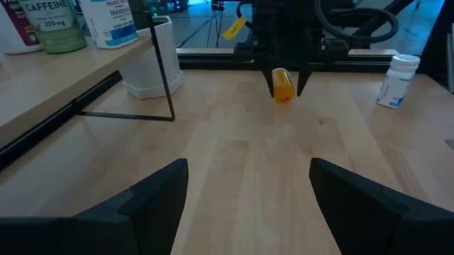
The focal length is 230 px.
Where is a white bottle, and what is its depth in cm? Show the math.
Position in the image: (401, 73)
Edges: (388, 106), (408, 55)
Size in the image = √((408 − 388)² + (106 − 55)²) = 55 px
True size ≈ 8.9 cm
Depth = focal length × true size ÷ size in the image = 230 × 8.9 ÷ 55 = 37.2 cm
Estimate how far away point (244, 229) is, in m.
0.235
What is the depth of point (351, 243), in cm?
7.7
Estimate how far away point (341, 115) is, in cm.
39.6
